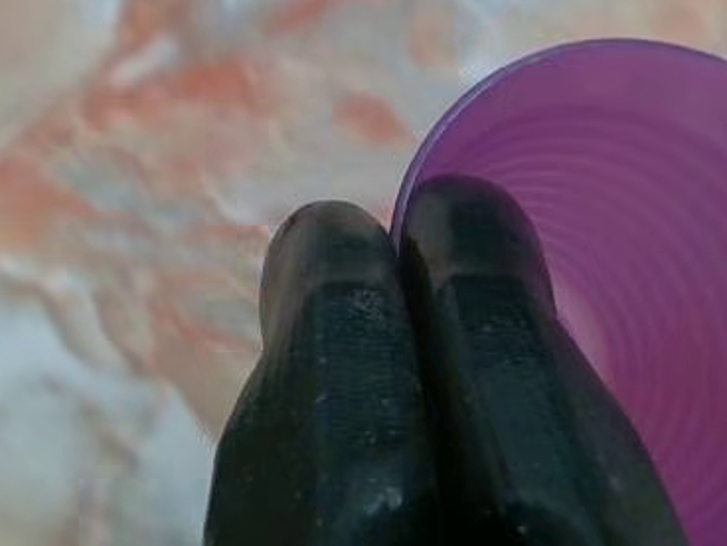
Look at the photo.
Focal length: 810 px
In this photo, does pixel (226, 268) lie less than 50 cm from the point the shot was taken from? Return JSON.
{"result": true}
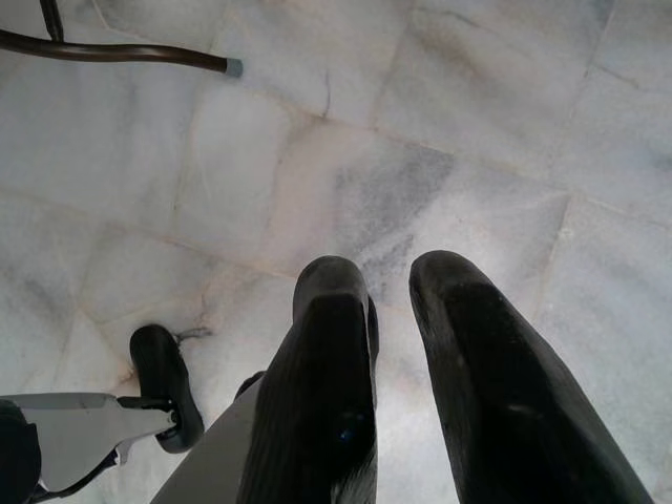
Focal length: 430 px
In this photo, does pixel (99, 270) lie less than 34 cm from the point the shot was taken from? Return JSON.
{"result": false}
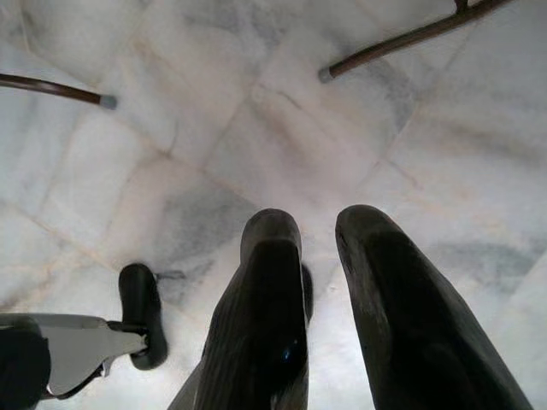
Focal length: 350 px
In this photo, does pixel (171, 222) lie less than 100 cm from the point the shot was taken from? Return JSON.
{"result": true}
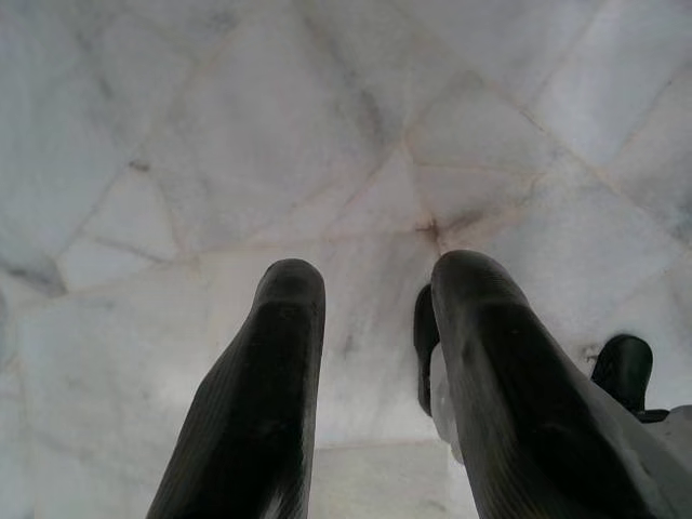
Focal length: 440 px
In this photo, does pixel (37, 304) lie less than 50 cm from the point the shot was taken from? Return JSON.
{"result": false}
